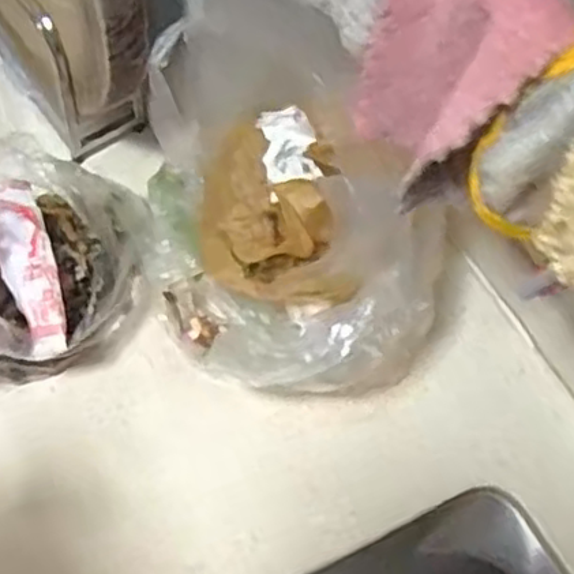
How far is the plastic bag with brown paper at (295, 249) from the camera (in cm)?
67.8
